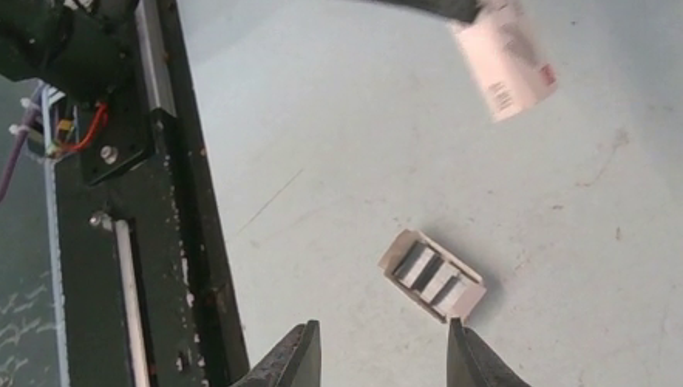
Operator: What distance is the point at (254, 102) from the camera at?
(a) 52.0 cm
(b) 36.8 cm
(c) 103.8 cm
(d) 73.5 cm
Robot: (a)
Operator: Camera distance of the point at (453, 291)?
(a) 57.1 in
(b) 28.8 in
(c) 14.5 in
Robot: (c)
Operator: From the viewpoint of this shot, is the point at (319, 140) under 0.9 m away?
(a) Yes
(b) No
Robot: (a)
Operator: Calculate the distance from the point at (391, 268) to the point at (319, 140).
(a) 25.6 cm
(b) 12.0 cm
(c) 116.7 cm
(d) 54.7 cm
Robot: (b)
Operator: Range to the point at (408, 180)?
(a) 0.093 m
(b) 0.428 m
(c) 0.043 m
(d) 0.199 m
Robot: (b)
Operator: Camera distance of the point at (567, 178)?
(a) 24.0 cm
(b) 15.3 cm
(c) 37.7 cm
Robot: (c)
